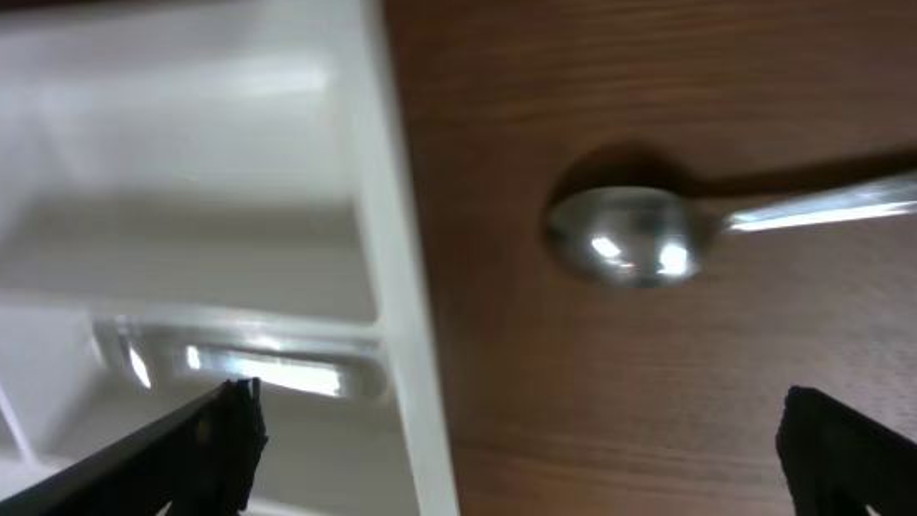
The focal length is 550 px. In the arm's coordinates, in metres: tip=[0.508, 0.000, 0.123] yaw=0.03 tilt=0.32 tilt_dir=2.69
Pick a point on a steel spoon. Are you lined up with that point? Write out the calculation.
Steel spoon: at (630, 233)
Where the gripper would land: (608, 218)
Offset right in the image ≈ 0.008 m
Offset up in the image ≈ -0.005 m
Image right, in the arm's axes = (cos(yaw), sin(yaw)) = (cos(0.03), sin(0.03)) = (1.000, 0.030)
Image up, in the arm's axes = (-sin(yaw), cos(yaw)) = (-0.030, 1.000)
Move = offset right × image right + offset up × image up = 0.008 × (1.000, 0.030) + (-0.005) × (-0.030, 1.000) = (0.008, -0.005) m
Goal = tip + move = (0.508, 0.000) + (0.008, -0.005) = (0.516, -0.005) m
Length of the move = √(0.008² + (-0.005)²) = 0.009 m
Lined up (within 0.02 m)? 0.009 < 0.02, so yes
